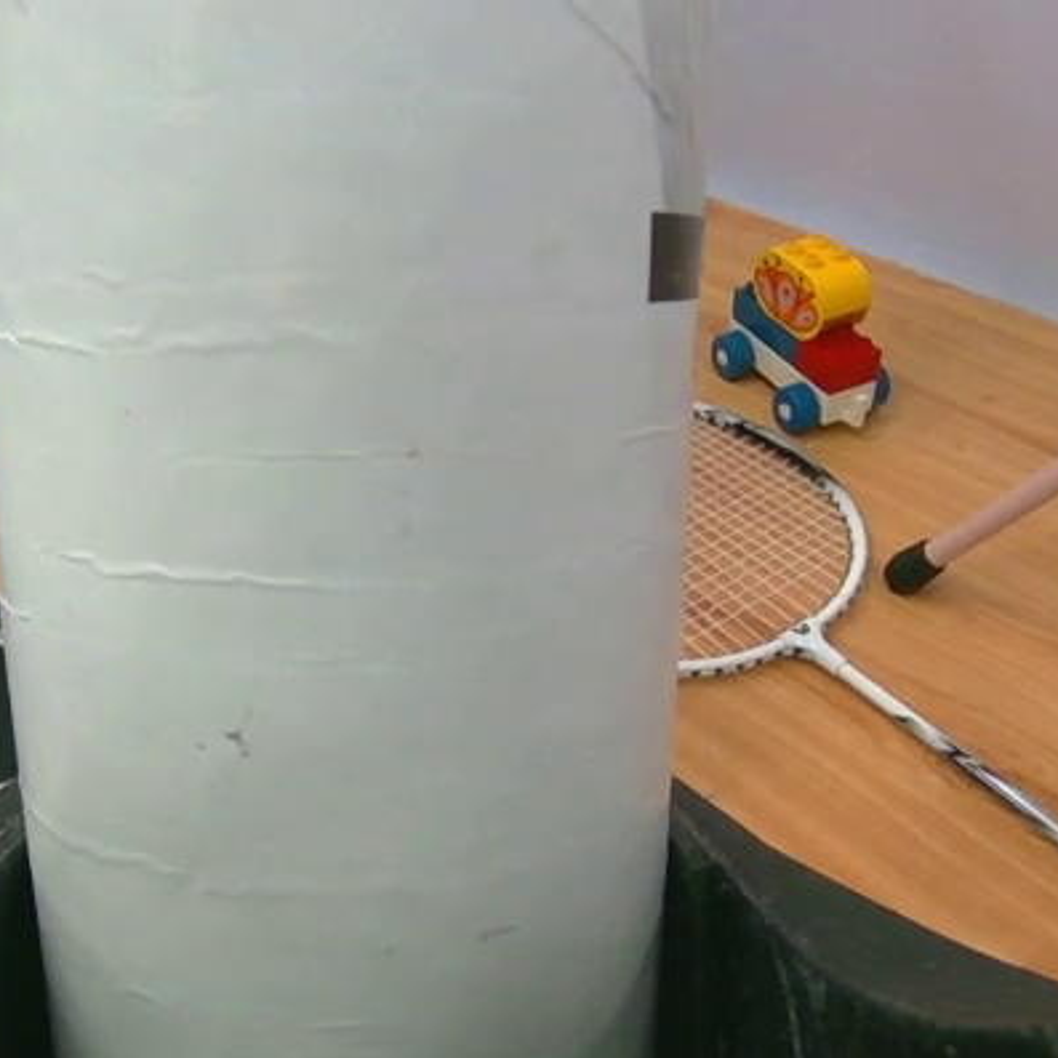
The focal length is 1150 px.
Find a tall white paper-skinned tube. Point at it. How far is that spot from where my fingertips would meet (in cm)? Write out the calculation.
Where the fingertips would meet: at (366, 772), depth ≈ 14.9 cm
Tall white paper-skinned tube: at (326, 246), depth ≈ 6.8 cm
Forward = object depth - fingertip depth = 6.8 - 14.9 = -8.1 cm
Right of the fingertips ≈ 0.1 cm
Down from the fingertips ≈ -4.1 cm
Straight-line distance = √(forward² + right² + down²) = √((-8.1)² + 0.1² + (-4.1)²) = 9.1 cm
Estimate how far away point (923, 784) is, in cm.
47.0
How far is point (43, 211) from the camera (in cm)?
7.3
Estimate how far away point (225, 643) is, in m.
0.076
